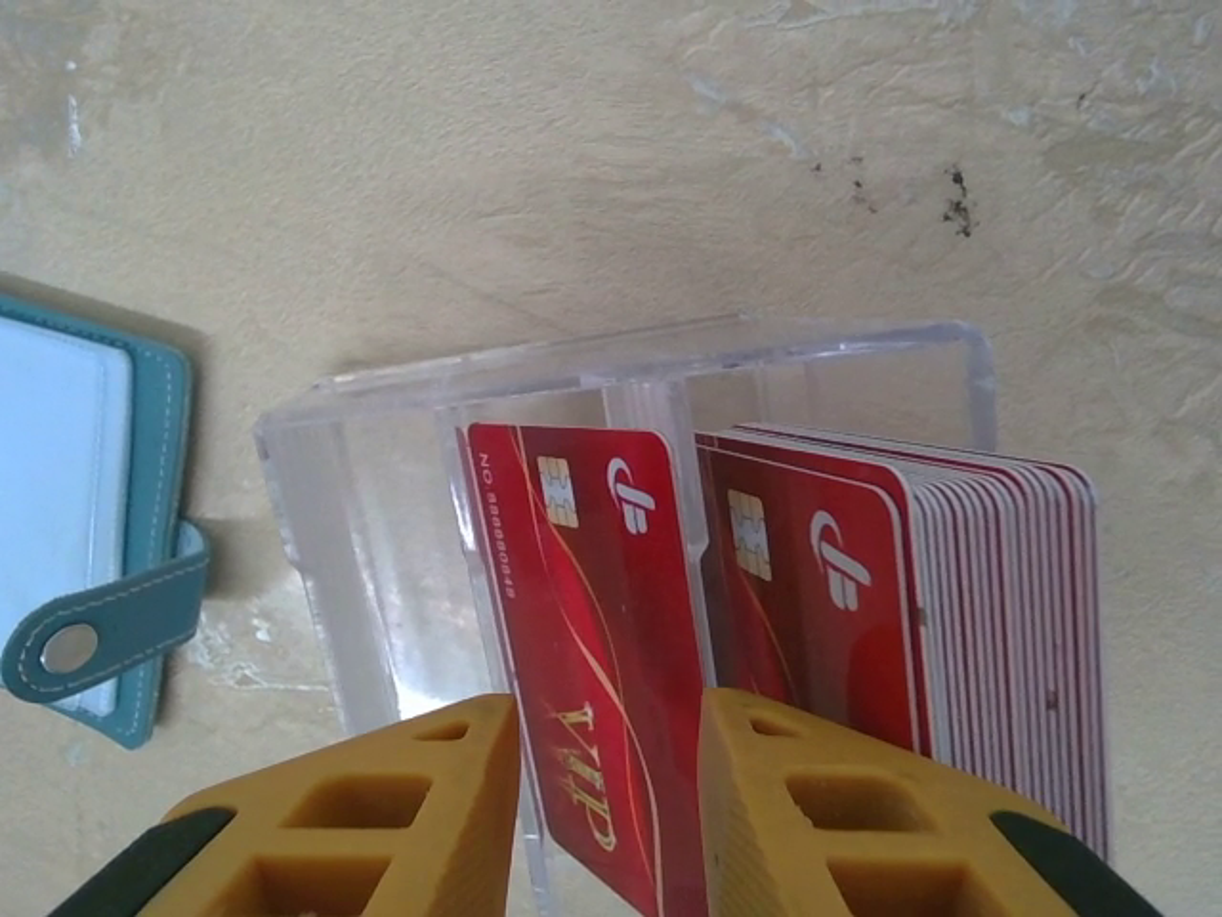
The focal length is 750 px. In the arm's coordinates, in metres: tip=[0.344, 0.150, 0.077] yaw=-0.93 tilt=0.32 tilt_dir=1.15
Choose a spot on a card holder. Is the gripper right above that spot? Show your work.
Card holder: at (107, 631)
Spot straight below the gripper: (628, 672)
Offset right in the image ≈ -0.104 m
Offset up in the image ≈ -0.009 m, after correcting for the viewing angle (in raw pixels, the point is above the landing spot)
Image right, in the arm's axes = (cos(yaw), sin(yaw)) = (cos(-0.93), sin(-0.93)) = (0.598, -0.802)
Image up, in the arm's axes = (-sin(yaw), cos(yaw)) = (0.802, 0.598)
Move = offset right × image right + offset up × image up = -0.104 × (0.598, -0.802) + (-0.009) × (0.802, 0.598) = (-0.069, 0.078) m
Target = tip + move = (0.344, 0.150) + (-0.069, 0.078) = (0.275, 0.228) m
Length of the move = √((-0.069)² + 0.078²) = 0.104 m
Lined up (within 0.02 m)? 0.104 ≥ 0.02, so no
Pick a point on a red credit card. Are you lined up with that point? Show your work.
Red credit card: at (579, 507)
Spot straight below the gripper: (628, 672)
Offset right in the image ≈ -0.008 m
Offset up in the image ≈ 0.023 m
Image right, in the arm's axes = (cos(yaw), sin(yaw)) = (cos(-0.93), sin(-0.93)) = (0.598, -0.802)
Image up, in the arm's axes = (-sin(yaw), cos(yaw)) = (0.802, 0.598)
Move = offset right × image right + offset up × image up = -0.008 × (0.598, -0.802) + 0.023 × (0.802, 0.598) = (0.014, 0.020) m
Target = tip + move = (0.344, 0.150) + (0.014, 0.020) = (0.358, 0.170) m
Length of the move = √(0.014² + 0.020²) = 0.024 m
Lined up (within 0.02 m)? 0.024 ≥ 0.02, so no
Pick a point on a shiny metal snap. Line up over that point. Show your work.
Shiny metal snap: at (69, 648)
Spot straight below the gripper: (628, 672)
Offset right in the image ≈ -0.106 m
Offset up in the image ≈ -0.010 m, after correcting for the viewing angle (in raw pixels, the point is above the landing spot)
Image right, in the arm's axes = (cos(yaw), sin(yaw)) = (cos(-0.93), sin(-0.93)) = (0.598, -0.802)
Image up, in the arm's axes = (-sin(yaw), cos(yaw)) = (0.802, 0.598)
Move = offset right × image right + offset up × image up = -0.106 × (0.598, -0.802) + (-0.010) × (0.802, 0.598) = (-0.071, 0.079) m
Target = tip + move = (0.344, 0.150) + (-0.071, 0.079) = (0.273, 0.229) m
Length of the move = √((-0.071)² + 0.079²) = 0.106 m
Lined up before moving (within 0.02 m)? 0.106 ≥ 0.02, so no
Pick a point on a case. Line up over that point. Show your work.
Case: at (375, 507)
Spot straight below the gripper: (628, 672)
Offset right in the image ≈ -0.065 m
Offset up in the image ≈ 0.008 m
Image right, in the arm's axes = (cos(yaw), sin(yaw)) = (cos(-0.93), sin(-0.93)) = (0.598, -0.802)
Image up, in the arm's axes = (-sin(yaw), cos(yaw)) = (0.802, 0.598)
Move = offset right × image right + offset up × image up = -0.065 × (0.598, -0.802) + 0.008 × (0.802, 0.598) = (-0.032, 0.057) m
Target = tip + move = (0.344, 0.150) + (-0.032, 0.057) = (0.312, 0.207) m
Length of the move = √((-0.032)² + 0.057²) = 0.065 m
Lined up before moving (within 0.02 m)? 0.065 ≥ 0.02, so no
